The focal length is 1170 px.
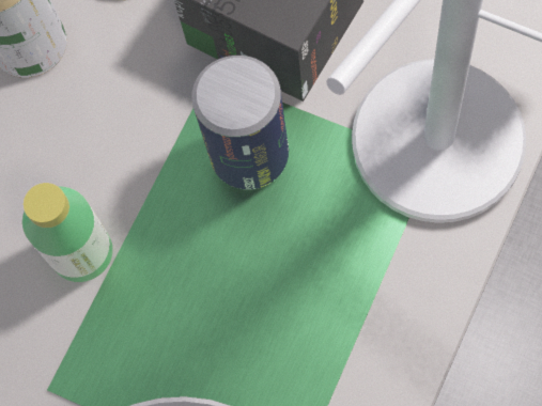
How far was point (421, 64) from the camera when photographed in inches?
38.80

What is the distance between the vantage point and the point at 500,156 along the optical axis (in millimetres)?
953

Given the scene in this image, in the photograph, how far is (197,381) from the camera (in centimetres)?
92.3

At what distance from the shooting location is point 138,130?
3.282 feet

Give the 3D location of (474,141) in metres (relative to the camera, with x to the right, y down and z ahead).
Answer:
(0.167, -0.051, 0.959)

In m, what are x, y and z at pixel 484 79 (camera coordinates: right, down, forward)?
(0.180, -0.104, 0.977)

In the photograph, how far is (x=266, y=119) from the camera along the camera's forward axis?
0.862 meters

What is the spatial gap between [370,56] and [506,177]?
0.388m

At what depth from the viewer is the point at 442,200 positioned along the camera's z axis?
37.17 inches

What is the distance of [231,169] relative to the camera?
0.929m

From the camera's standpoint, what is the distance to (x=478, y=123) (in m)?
0.964

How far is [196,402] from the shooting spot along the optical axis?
802 millimetres

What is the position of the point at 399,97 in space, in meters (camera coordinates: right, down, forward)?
(0.107, -0.088, 0.977)
